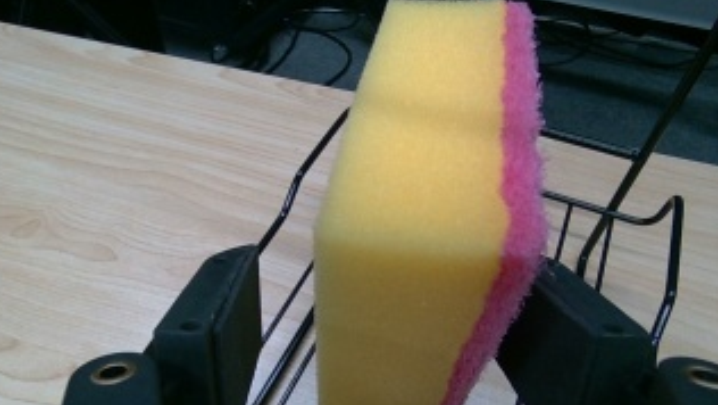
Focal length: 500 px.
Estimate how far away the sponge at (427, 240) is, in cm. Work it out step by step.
Physical size ≈ 3.1 cm
Edges: (314, 240), (544, 240)
Size in the image = 544 - 314 = 230 px
Depth = focal length × physical size / size in the image = 500 × 3.1 / 230 = 6.7 cm
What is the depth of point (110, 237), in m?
0.257
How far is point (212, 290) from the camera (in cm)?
8.5
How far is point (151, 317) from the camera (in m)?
0.226
